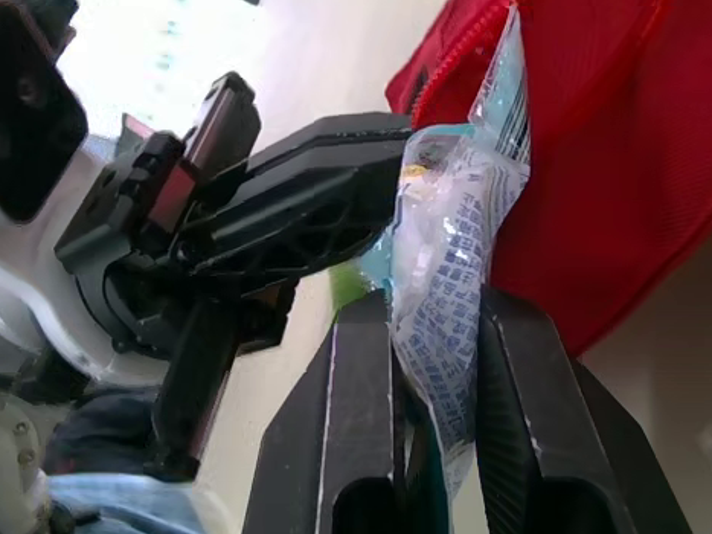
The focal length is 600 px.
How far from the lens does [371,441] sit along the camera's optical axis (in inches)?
2.39

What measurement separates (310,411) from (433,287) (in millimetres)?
22

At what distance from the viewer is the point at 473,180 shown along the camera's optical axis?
83 millimetres

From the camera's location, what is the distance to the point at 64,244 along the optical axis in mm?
153

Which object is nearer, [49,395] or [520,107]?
[520,107]

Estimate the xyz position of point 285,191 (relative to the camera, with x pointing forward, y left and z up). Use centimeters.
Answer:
(13.2, 1.5, 1.7)

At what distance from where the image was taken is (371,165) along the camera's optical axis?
120 millimetres

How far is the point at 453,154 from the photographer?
3.40 inches

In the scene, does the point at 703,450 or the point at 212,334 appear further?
the point at 212,334

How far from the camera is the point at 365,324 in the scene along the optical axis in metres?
0.073

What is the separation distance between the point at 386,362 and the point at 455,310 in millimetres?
12

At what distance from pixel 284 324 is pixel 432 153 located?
99 millimetres

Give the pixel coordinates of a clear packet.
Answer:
(462, 214)

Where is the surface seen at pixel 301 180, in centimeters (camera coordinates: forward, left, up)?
(12.9, 1.2, 1.9)

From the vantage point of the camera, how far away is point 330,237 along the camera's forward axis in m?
0.138

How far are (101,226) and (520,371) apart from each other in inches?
4.52

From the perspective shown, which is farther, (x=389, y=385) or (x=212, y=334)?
(x=212, y=334)

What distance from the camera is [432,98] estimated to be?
109 millimetres
